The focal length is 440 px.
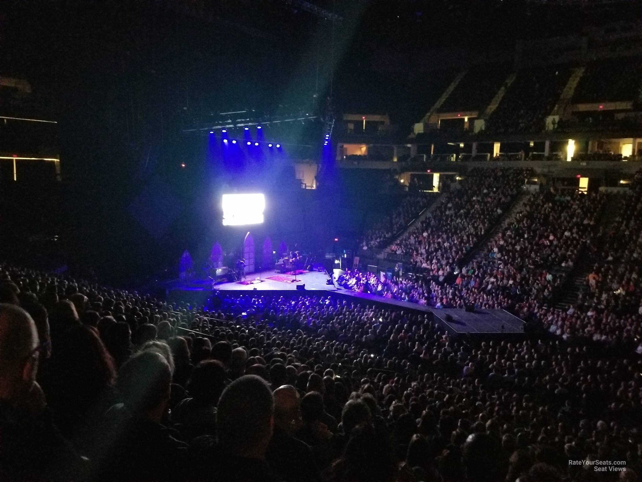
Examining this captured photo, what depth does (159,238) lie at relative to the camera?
22.0 meters

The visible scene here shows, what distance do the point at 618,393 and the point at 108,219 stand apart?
20.5 meters

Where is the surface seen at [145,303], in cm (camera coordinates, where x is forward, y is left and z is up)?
(1258, 499, -179)

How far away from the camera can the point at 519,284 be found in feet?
59.1

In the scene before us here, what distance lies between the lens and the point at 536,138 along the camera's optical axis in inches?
1227

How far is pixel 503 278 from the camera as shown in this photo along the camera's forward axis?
18.9 metres

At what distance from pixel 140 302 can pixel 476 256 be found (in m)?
16.1

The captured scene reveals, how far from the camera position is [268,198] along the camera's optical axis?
27594 mm

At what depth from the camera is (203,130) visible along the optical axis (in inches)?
870

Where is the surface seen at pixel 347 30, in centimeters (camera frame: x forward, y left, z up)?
(3247, -192, 1543)

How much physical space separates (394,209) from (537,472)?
28126mm

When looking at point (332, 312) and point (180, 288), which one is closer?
point (332, 312)

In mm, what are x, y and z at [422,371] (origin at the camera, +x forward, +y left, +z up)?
(11289, -2601, -3326)

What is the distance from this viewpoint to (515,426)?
7258 mm

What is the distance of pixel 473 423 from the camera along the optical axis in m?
6.60

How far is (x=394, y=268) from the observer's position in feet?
76.6

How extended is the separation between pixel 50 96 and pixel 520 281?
22.3 metres

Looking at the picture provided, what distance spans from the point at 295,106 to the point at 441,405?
1683cm

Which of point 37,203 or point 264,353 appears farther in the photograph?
point 37,203

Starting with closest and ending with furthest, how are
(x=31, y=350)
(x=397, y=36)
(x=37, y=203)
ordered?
(x=31, y=350) → (x=37, y=203) → (x=397, y=36)

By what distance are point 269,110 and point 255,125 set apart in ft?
4.92

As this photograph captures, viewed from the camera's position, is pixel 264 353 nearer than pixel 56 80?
Yes

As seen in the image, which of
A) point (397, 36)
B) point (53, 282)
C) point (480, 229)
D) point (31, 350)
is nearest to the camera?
point (31, 350)
